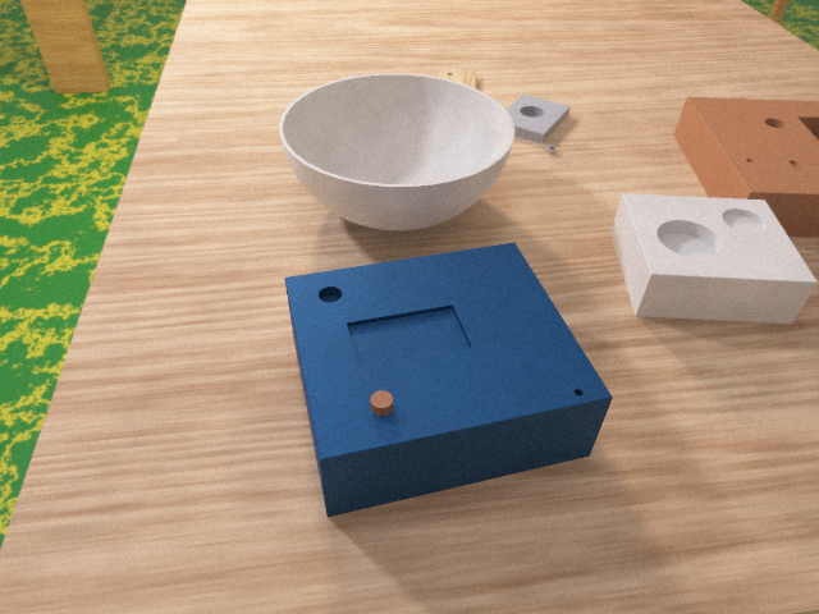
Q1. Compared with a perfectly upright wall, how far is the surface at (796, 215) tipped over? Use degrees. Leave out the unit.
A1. 0

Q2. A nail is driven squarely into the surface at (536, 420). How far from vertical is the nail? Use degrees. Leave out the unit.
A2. 89

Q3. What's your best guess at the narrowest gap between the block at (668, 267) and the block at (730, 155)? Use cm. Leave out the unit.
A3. 0.7

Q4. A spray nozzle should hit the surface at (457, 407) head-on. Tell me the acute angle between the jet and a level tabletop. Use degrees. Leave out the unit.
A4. 90

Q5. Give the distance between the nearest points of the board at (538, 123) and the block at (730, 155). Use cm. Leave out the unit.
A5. 11.6

